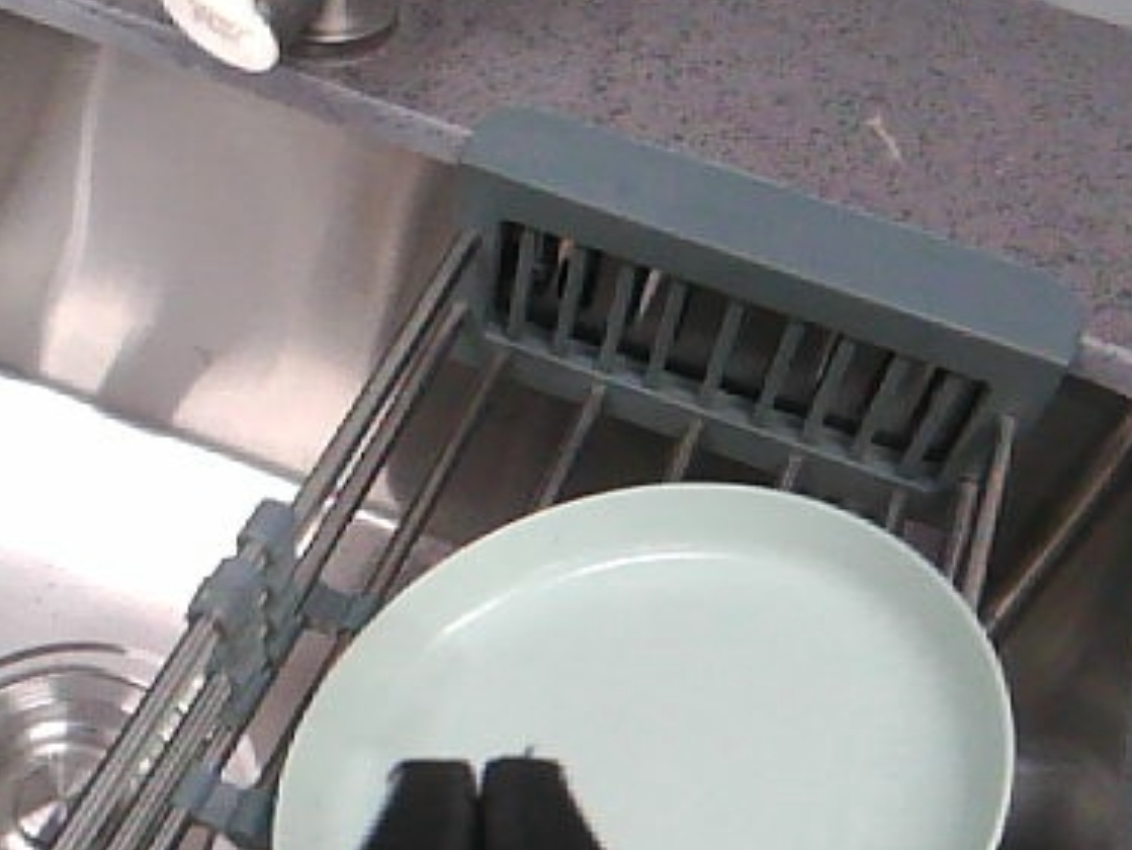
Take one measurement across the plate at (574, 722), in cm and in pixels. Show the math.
True size ≈ 17.7 cm
Opposite edges: (340, 661), (998, 832)
Apparent size = √((998 − 340)² + (832 − 661)²) = 680 px
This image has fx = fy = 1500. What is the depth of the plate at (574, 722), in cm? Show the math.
Distance = focal length × true size ÷ apparent size = 1500 × 17.7 ÷ 680 = 39.0 cm
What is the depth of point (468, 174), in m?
0.470
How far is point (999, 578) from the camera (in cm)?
46.6
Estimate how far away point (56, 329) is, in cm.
61.4
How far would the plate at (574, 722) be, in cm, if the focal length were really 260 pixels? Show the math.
Distance = focal length × true size ÷ apparent size = 260 × 17.7 ÷ 680 = 6.8 cm
